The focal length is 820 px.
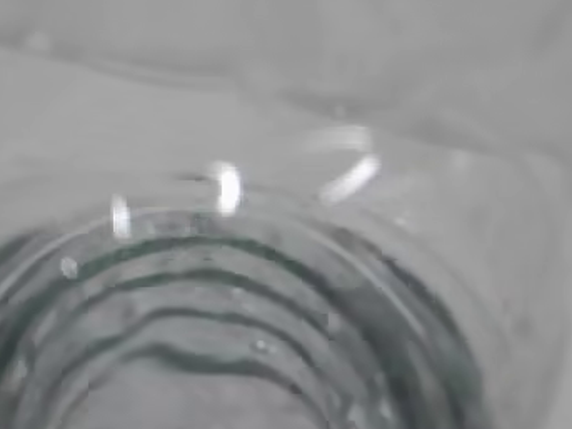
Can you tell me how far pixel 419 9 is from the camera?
1.318ft

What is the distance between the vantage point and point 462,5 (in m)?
0.404

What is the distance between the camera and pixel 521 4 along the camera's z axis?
0.411 m

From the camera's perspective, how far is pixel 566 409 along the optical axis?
312 mm

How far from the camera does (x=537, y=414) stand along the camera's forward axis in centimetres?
30.1

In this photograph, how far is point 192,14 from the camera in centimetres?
39.6

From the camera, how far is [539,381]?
319mm
